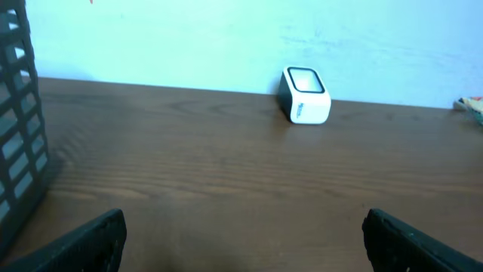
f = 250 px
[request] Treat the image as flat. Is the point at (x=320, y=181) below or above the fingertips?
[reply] Above.
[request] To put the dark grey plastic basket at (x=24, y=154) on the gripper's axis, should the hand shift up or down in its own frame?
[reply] Down.
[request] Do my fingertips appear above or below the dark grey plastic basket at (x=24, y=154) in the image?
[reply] Below.
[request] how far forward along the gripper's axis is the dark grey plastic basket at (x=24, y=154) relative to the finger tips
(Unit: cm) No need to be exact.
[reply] About 13cm.
